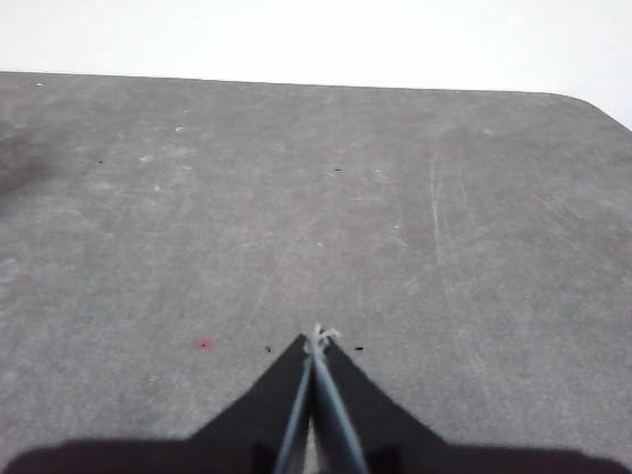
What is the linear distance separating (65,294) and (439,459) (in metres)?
0.310

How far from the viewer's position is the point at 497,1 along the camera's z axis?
66.8 centimetres

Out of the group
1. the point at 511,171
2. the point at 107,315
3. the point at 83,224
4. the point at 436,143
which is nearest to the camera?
the point at 107,315

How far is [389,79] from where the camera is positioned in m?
0.721

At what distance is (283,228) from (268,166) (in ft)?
0.375

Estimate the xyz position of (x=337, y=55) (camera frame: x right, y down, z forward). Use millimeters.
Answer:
(30, -250, 705)

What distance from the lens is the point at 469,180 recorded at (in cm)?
48.3

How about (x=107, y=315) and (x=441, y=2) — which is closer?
(x=107, y=315)

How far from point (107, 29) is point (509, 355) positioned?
650 mm

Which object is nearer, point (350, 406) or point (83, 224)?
point (350, 406)

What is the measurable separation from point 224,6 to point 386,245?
45.9cm

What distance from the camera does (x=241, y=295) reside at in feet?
1.064

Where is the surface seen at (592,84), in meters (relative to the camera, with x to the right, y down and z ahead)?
(0.390, -0.215, 0.722)

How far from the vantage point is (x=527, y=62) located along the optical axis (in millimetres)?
709

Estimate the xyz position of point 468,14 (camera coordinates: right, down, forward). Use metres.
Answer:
(0.201, -0.294, 0.677)

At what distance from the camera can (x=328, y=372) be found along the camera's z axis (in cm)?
10.4

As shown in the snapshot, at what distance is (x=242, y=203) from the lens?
424 millimetres

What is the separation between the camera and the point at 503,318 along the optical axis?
31.8 centimetres

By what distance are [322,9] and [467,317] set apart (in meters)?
0.508

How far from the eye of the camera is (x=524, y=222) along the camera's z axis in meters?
0.419

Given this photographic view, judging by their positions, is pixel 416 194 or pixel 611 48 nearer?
pixel 416 194

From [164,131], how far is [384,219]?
27.3cm

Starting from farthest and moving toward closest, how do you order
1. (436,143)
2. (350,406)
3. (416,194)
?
(436,143) > (416,194) > (350,406)
